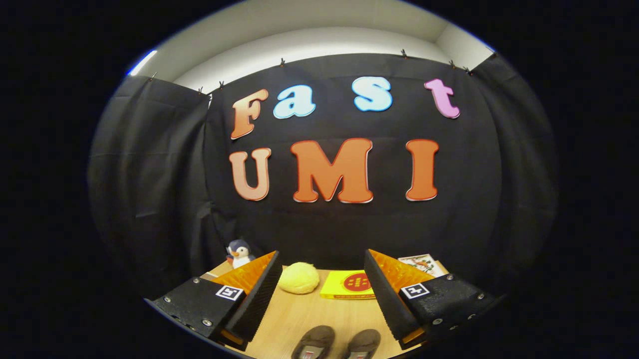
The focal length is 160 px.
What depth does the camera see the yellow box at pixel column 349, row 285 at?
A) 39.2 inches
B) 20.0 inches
B
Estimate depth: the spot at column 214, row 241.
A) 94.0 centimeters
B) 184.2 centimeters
A
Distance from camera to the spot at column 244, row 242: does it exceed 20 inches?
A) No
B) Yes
B
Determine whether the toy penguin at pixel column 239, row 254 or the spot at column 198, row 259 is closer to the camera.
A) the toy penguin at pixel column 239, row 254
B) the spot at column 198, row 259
A
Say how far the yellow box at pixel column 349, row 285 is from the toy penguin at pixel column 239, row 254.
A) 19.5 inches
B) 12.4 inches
A
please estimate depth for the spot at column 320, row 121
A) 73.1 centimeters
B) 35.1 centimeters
A
